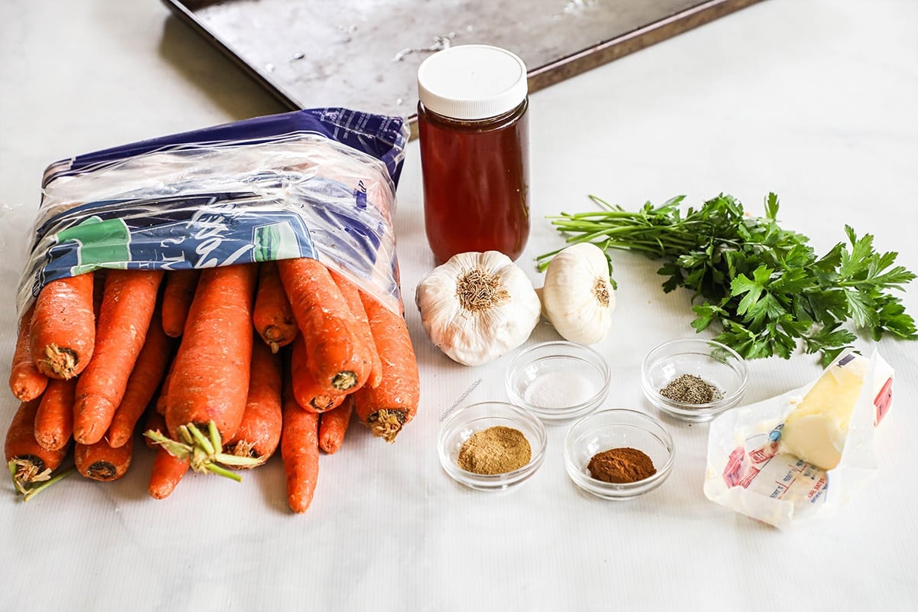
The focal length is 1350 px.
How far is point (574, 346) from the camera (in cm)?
77.6
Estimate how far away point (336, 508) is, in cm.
70.7
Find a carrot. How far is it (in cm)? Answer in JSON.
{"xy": [215, 353], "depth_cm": 69.7}
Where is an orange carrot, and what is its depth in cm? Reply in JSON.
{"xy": [114, 349], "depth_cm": 71.2}
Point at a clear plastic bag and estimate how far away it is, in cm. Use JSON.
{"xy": [229, 202], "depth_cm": 74.7}
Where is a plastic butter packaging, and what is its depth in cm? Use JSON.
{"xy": [802, 444], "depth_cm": 69.6}
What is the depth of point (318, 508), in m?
0.708
